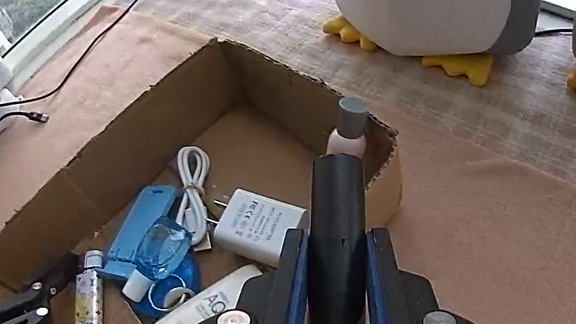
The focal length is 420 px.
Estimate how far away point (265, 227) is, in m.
0.227
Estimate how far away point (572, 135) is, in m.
0.266
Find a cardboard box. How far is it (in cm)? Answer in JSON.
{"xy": [264, 119], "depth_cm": 31.3}
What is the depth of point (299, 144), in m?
0.293
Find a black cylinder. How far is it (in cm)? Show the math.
Location: (339, 244)
Opposite edges: (309, 240), (366, 240)
Size in the image = 366 - 309 = 57 px
True size ≈ 1.6 cm
Distance from the camera = focal length * true size / size in the image = 420 * 1.6 / 57 = 11.8 cm
